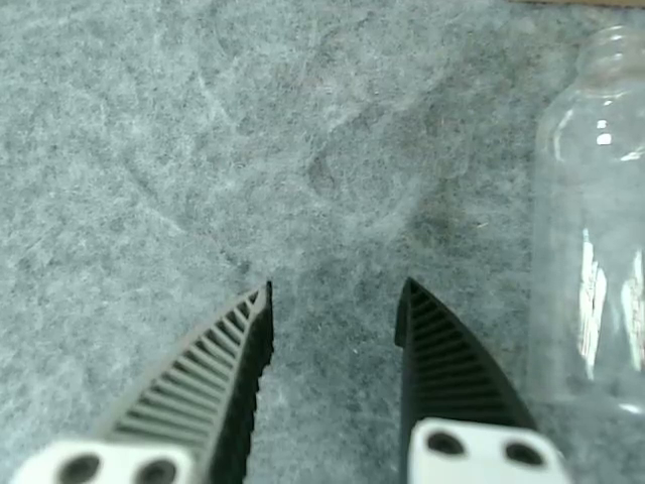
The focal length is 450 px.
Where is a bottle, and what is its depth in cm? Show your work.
Position in the image: (588, 296)
Endpoints: (586, 45), (586, 402)
Size in the image = 402 − 45 = 357 px
True size ≈ 11.4 cm
Distance = focal length × true size / size in the image = 450 × 11.4 / 357 = 14.4 cm
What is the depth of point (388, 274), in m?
0.144
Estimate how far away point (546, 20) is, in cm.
15.5
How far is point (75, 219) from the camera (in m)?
0.160
